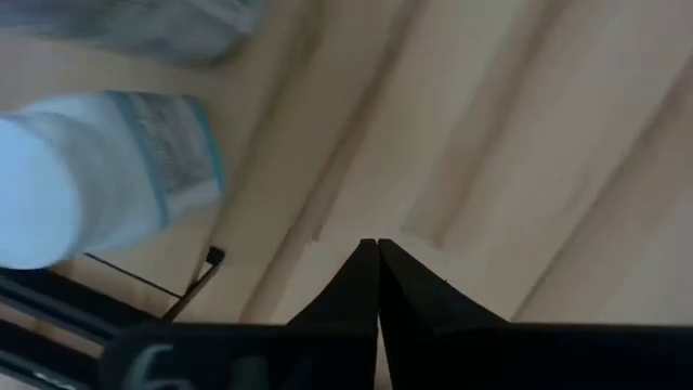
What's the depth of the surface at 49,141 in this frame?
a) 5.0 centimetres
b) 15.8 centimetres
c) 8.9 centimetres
c
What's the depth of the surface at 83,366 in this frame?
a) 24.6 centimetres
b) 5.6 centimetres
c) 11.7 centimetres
a
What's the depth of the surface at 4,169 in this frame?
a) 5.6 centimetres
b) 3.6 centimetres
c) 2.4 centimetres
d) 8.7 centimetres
d
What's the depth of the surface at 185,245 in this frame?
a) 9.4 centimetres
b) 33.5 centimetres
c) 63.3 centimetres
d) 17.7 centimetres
d
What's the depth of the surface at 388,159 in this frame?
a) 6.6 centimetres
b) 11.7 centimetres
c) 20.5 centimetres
c
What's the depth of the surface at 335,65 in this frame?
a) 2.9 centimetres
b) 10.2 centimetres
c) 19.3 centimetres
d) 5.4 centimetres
c
